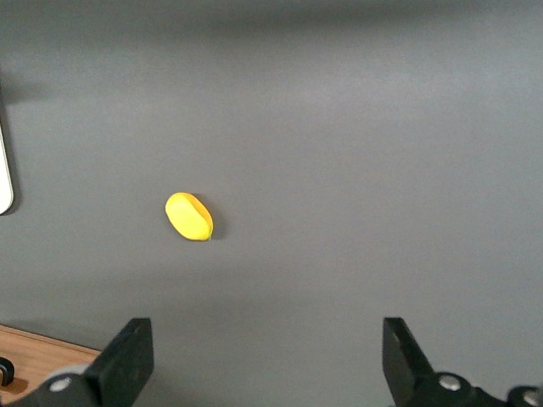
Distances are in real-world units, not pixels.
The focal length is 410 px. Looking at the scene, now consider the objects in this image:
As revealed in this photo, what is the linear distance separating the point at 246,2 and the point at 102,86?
0.793 ft

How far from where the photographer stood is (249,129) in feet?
1.948

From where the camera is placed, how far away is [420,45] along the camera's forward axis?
556 mm

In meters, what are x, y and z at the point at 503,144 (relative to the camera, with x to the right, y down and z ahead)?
(0.340, -0.086, 0.575)

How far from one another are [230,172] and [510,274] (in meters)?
0.457

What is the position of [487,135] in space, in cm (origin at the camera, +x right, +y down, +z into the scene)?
(31.5, -9.9, 57.3)

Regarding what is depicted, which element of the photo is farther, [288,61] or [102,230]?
[102,230]

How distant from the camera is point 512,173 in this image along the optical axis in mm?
582

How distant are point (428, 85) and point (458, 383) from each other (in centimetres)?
54.1

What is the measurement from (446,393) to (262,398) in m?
0.645

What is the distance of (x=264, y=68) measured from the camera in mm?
576

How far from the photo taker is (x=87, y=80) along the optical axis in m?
0.596

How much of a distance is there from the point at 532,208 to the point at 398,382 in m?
0.590

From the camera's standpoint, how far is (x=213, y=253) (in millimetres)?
632

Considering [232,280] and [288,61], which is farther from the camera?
[232,280]

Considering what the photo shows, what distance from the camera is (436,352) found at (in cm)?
65.8

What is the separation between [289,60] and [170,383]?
549 mm

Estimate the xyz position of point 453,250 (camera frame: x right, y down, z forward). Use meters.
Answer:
(0.279, 0.072, 0.611)

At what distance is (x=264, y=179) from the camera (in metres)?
0.606

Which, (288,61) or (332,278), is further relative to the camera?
(332,278)

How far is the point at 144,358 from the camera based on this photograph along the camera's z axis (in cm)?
13.9
